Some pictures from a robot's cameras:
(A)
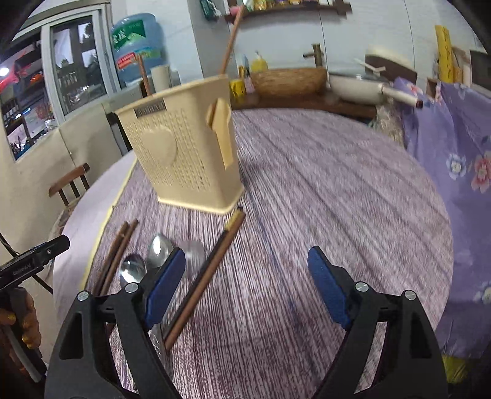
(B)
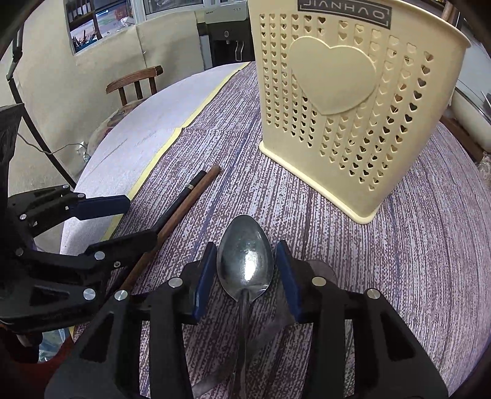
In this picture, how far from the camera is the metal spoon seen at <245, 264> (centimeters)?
Maybe 10.8 cm.
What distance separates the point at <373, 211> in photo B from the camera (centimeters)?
Close to 13.2 cm.
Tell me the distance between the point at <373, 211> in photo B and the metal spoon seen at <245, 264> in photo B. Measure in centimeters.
Just about 11.3 cm.
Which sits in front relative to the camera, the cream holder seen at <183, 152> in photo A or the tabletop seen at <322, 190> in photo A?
That would be the cream holder.
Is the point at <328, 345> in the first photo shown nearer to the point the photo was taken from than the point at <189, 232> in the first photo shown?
Yes.
